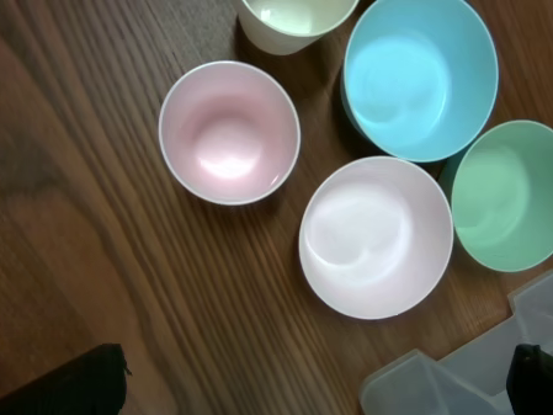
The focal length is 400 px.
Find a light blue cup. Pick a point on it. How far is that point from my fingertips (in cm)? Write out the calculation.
Where the fingertips would meet: pixel (315, 364), depth ≈ 9.5 cm
Light blue cup: pixel (421, 75), depth ≈ 32.4 cm
Ahead = object depth − fingertip depth = 32.4 − 9.5 = 22.9 cm
Right of the fingertips ≈ 8.4 cm
Down from the fingertips ≈ -15.3 cm
Total distance = √(ahead² + right² + down²) = √(22.9² + 8.4² + (-15.3)²) = 28.8 cm
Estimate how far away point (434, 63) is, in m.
0.324
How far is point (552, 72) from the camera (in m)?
0.358
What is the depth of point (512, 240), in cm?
35.5
